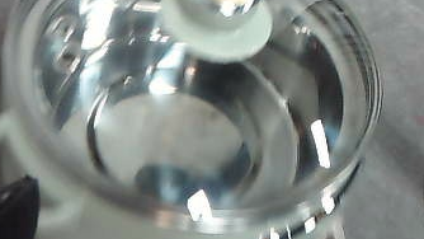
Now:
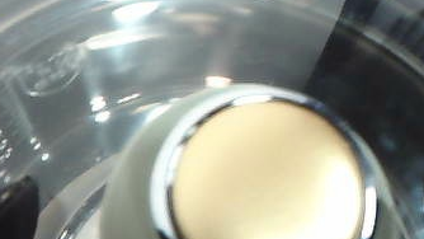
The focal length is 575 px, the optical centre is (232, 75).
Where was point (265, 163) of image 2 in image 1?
out of view
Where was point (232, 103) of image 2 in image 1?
out of view
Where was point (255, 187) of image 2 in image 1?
out of view
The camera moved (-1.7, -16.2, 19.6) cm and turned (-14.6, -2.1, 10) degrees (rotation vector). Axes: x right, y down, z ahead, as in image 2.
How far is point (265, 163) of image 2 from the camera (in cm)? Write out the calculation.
Match in image 1: out of view, so can't triangulate
Depth by eye ≈ 12.3 cm
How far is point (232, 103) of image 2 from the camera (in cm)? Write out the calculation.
Match in image 1: out of view, so can't triangulate
Depth by eye ≈ 13.1 cm
